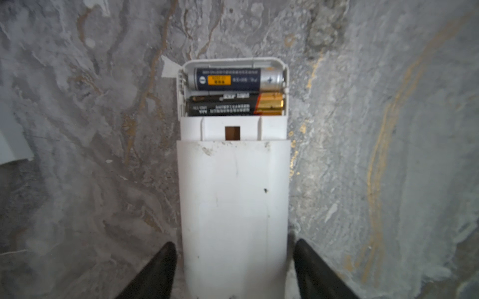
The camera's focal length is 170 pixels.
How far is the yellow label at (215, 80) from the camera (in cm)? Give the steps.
True size: about 1.0 cm
Endpoints: (207, 80), (230, 80)
Apparent size = 230 - 207 = 23 px
Distance = focal length * true size / apparent size = 170 * 1.0 / 23 = 7.4 cm
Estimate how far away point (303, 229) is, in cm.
9.8
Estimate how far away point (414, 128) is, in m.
0.086
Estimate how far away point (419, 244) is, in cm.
9.6
